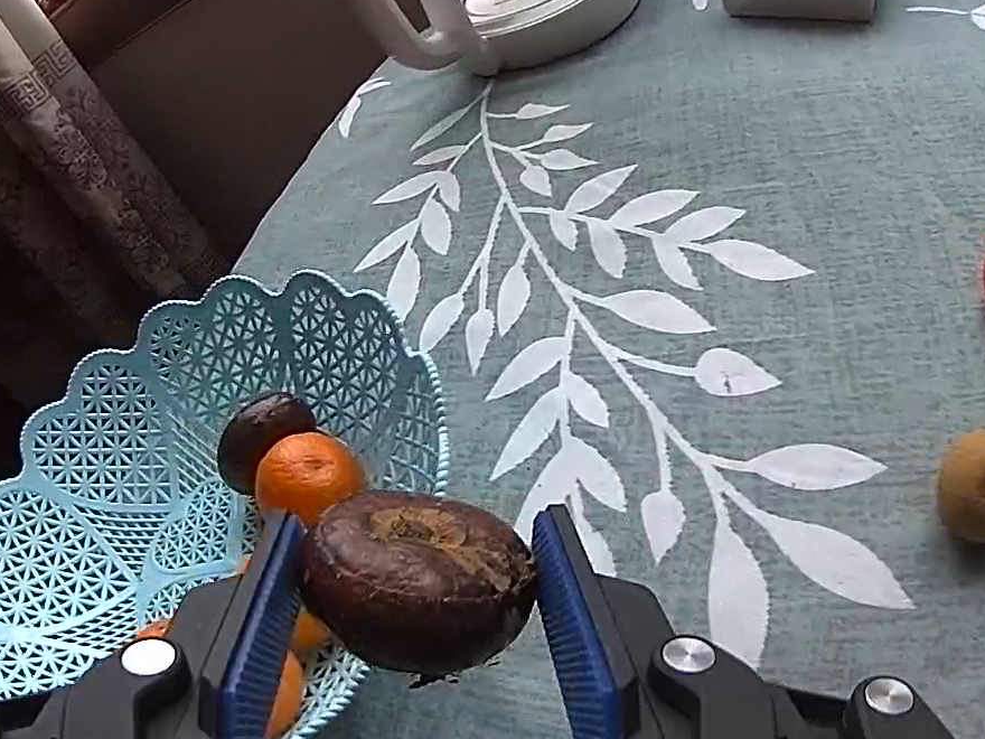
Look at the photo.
In a pixel editor, which arrow, right or left, would you hold to drag a marker placed on the brown fruit located at (x=421, y=582) over to the small brownish-yellow round fruit located at (x=981, y=467)? Right.
If the brown fruit located at (x=421, y=582) and the small brownish-yellow round fruit located at (x=981, y=467) traded places in a tray, with the brown fruit located at (x=421, y=582) moving to where the small brownish-yellow round fruit located at (x=981, y=467) is, which way in the image would the brown fruit located at (x=421, y=582) move, left or right? Right.
Sliding the camera sideways to centre the blue basket located at (x=116, y=512), which way should it move, left or right? Left.
